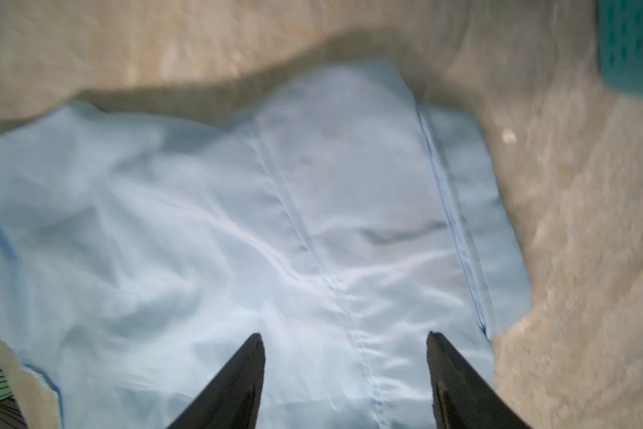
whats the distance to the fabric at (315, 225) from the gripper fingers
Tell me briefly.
Looks like 90 millimetres.
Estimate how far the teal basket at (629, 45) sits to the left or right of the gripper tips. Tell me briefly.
Probably 137 millimetres right.
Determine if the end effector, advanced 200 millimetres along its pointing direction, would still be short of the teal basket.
no
